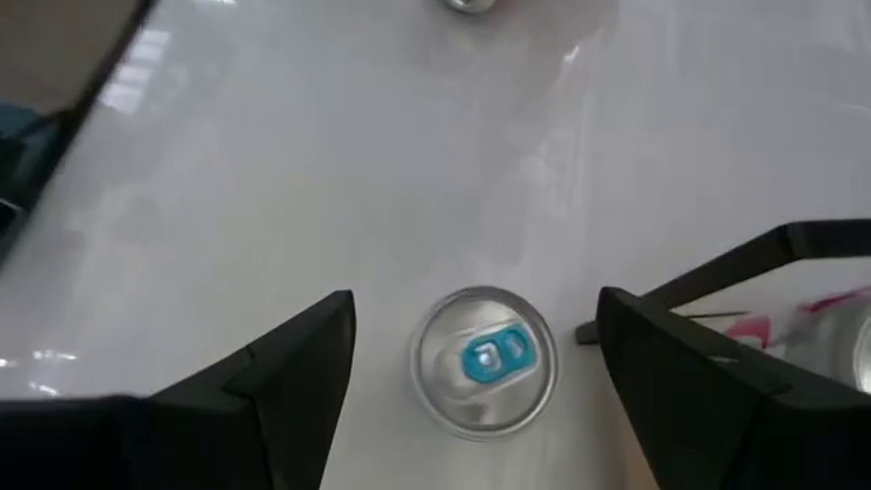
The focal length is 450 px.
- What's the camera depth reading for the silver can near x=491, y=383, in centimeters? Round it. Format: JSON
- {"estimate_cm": 16}
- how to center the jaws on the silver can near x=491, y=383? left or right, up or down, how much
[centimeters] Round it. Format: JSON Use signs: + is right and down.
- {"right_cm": 1, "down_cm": 4}
